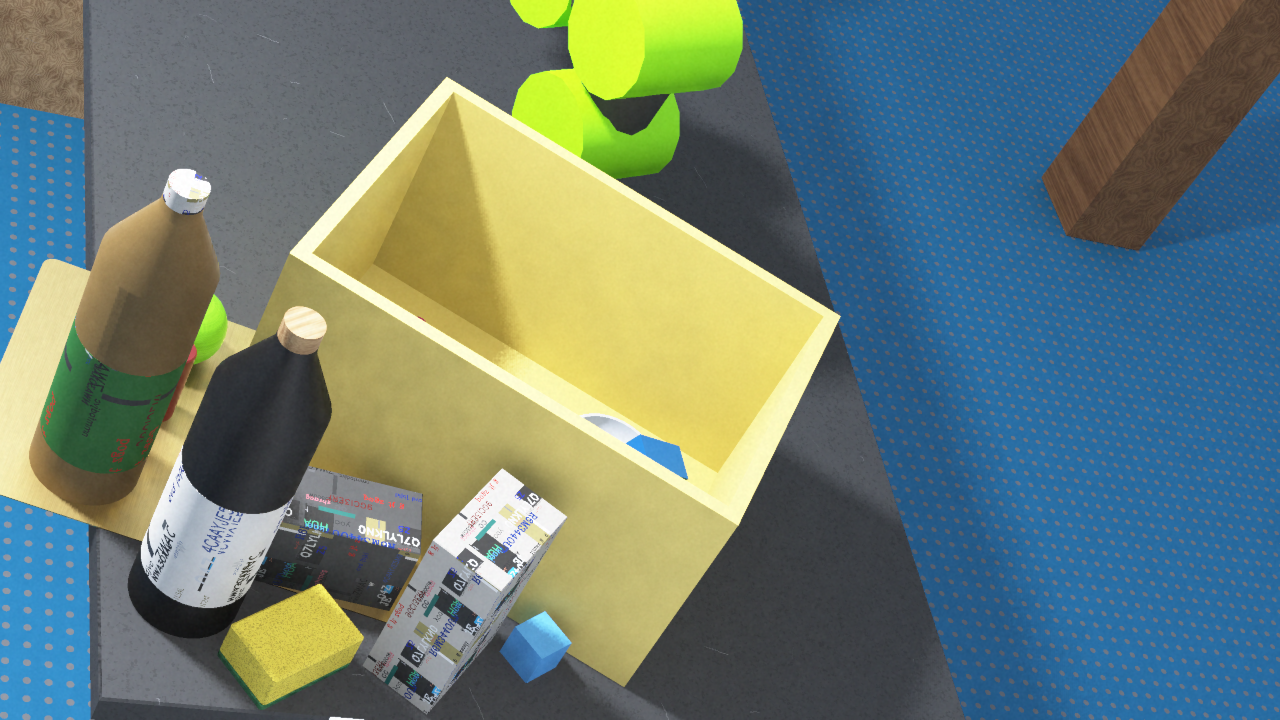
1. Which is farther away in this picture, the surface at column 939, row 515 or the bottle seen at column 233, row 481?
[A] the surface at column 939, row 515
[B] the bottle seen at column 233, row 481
[A] the surface at column 939, row 515
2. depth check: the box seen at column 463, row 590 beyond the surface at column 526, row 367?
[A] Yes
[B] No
[B] No
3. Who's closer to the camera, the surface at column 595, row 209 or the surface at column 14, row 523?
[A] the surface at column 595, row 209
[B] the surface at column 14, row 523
[A] the surface at column 595, row 209
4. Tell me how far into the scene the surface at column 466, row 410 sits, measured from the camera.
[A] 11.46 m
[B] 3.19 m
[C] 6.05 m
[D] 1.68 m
[D] 1.68 m
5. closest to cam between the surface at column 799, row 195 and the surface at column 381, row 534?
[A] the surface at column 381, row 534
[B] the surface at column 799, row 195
[A] the surface at column 381, row 534
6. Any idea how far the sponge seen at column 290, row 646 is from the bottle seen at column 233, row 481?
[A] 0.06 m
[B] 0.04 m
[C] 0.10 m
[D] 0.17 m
[D] 0.17 m
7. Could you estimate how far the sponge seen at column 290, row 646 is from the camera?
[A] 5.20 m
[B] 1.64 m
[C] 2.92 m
[B] 1.64 m
